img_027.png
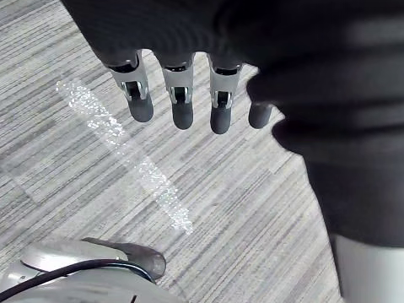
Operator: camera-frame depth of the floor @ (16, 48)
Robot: Depth: 54.2 centimeters.
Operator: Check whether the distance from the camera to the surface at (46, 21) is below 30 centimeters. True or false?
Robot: false
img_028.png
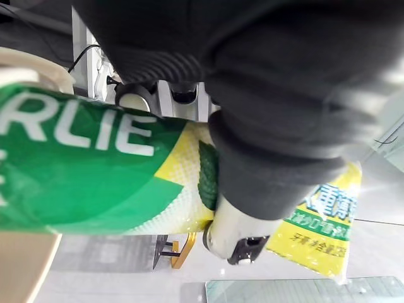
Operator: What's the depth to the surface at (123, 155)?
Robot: It's about 6.8 centimeters away.
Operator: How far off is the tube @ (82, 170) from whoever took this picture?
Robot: Roughly 6.5 centimeters.
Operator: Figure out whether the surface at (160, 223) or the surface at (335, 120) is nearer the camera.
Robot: The surface at (335, 120) is nearer.
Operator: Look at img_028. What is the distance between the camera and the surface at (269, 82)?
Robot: Depth: 5.3 centimeters.
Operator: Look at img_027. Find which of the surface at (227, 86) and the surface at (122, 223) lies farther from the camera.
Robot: My answer is the surface at (122, 223).
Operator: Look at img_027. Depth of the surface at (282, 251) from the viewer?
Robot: Close to 66.0 centimeters.
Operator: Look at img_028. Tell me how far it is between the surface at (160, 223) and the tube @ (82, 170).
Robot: It comes to 3.6 centimeters.
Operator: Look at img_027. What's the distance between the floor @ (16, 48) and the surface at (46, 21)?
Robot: Close to 8.5 centimeters.
